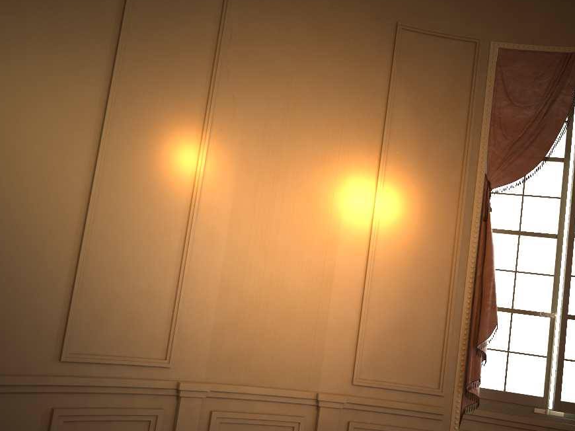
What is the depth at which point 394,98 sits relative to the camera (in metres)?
4.58

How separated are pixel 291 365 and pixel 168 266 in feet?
3.70

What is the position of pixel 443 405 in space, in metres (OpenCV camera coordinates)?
(1.15, 1.40, 4.22)

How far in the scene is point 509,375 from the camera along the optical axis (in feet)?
14.5

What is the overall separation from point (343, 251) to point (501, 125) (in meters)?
1.60

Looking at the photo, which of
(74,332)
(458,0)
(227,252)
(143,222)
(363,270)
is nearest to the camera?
(74,332)

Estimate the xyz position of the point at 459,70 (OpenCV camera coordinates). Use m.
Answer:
(1.36, -1.15, 4.67)

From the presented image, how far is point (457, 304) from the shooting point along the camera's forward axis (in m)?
4.35

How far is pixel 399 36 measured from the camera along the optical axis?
15.3 feet

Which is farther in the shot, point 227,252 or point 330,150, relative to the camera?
point 330,150

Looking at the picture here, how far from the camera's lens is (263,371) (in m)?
4.04

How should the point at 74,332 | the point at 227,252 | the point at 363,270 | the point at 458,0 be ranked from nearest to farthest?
the point at 74,332 < the point at 227,252 < the point at 363,270 < the point at 458,0

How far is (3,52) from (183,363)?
81.6 inches

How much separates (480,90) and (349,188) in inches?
52.4

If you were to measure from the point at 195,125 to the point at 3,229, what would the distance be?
4.55 ft

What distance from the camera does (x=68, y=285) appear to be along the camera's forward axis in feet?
11.1

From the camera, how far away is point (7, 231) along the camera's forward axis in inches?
123

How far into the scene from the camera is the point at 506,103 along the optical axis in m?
4.60

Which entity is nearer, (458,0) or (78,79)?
(78,79)

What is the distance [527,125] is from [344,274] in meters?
1.82

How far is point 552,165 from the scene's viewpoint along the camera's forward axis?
466 cm

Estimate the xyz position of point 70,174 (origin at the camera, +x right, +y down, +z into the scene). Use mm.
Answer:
(-1237, -229, 3408)

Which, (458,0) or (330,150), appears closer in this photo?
(330,150)
